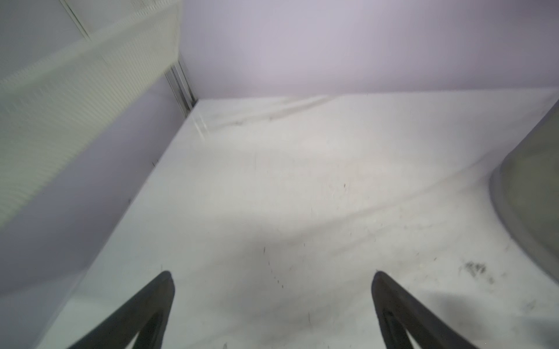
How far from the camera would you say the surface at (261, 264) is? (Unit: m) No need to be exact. 0.21 m
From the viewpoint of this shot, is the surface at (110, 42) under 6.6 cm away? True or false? False
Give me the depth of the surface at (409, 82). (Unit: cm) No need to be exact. 39 cm
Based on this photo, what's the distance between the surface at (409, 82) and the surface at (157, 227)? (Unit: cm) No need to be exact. 50 cm
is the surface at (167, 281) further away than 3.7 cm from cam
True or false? True
